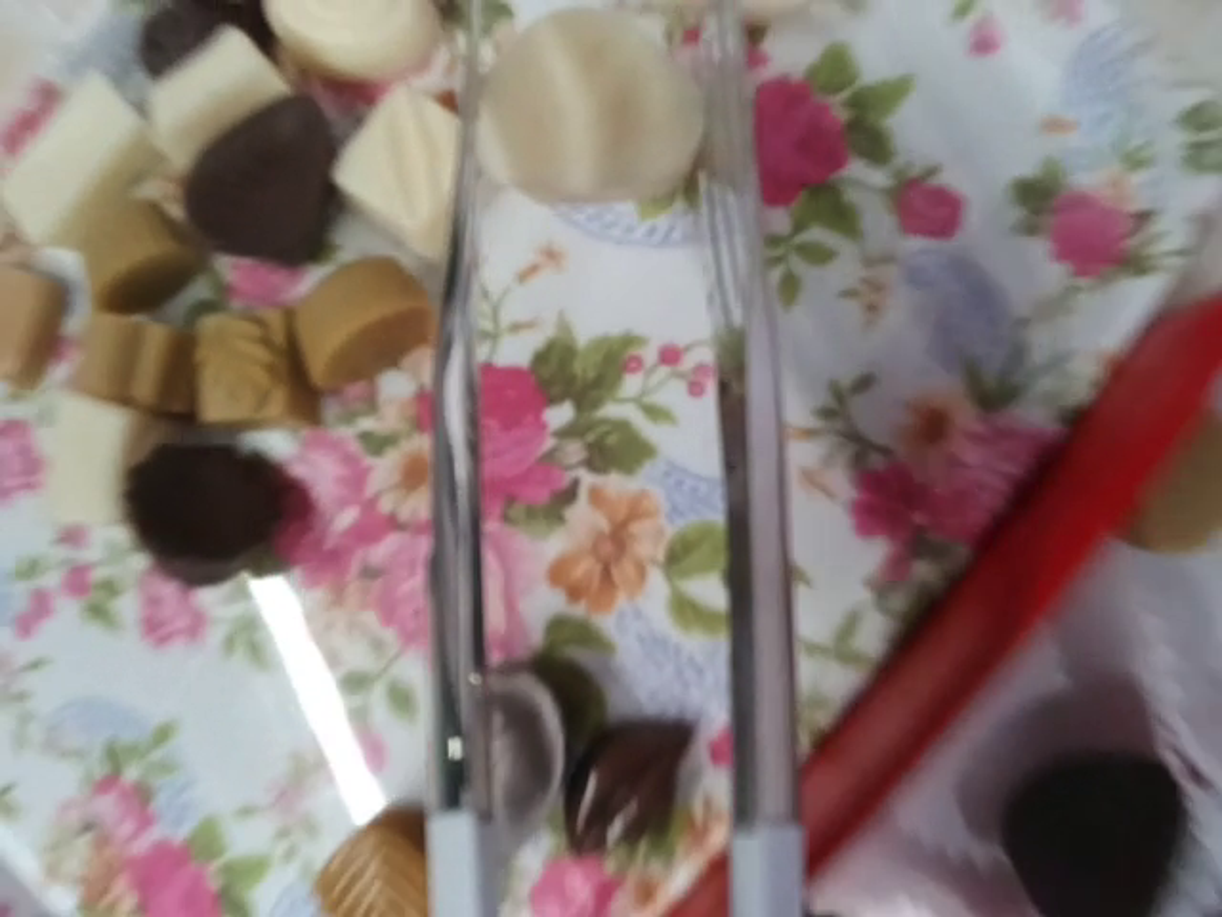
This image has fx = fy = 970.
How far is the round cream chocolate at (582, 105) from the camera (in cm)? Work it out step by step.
Real size ≈ 3.2 cm
Edge pixels: (482, 105), (701, 105)
Apparent size = 701 - 482 = 219 px
Depth = focal length × real size / apparent size = 970 × 3.2 / 219 = 14.2 cm
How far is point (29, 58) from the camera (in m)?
0.211
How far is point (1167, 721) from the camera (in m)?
0.156
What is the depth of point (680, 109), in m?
0.136
